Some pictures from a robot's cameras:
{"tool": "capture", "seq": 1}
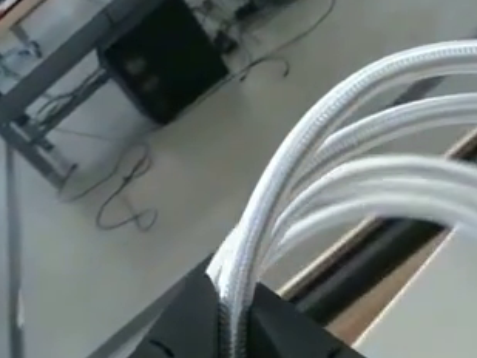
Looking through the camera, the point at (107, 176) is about 2.48 m away.
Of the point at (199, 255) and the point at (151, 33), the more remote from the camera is the point at (151, 33).
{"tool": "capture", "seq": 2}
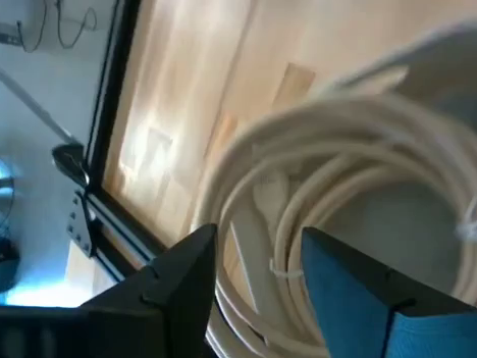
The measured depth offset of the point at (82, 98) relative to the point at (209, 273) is 1.84 m.
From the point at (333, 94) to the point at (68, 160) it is 0.34 m.
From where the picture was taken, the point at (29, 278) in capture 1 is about 2.22 m away.
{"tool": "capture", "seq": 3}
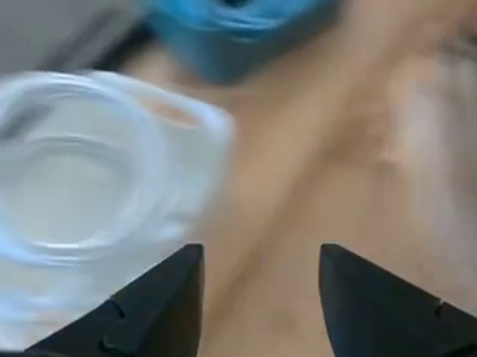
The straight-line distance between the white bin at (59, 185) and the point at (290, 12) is 0.26 m.
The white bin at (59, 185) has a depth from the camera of 0.33 m.
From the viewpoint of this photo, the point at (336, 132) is 0.40 m away.
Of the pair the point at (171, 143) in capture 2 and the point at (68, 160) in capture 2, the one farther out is the point at (68, 160) in capture 2.
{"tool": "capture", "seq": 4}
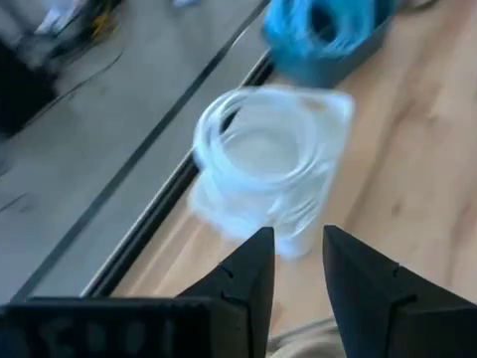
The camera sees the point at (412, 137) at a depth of 0.41 m.
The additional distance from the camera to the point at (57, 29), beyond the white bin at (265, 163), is 2.33 m.
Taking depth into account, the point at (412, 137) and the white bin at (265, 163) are 0.20 m apart.
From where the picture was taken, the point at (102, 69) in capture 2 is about 0.34 m away.
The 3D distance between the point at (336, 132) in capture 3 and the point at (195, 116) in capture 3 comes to 0.13 m.
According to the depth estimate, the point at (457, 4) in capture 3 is 0.47 m from the camera.
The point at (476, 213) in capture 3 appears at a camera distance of 0.34 m.
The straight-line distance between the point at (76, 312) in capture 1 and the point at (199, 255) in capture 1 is 0.57 m.
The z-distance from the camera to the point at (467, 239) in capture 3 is 0.33 m.
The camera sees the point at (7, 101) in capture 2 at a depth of 2.59 m.
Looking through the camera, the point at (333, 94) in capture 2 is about 0.15 m away.
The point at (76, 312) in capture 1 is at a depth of 1.86 m.
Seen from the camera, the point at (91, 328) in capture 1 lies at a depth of 1.74 m.
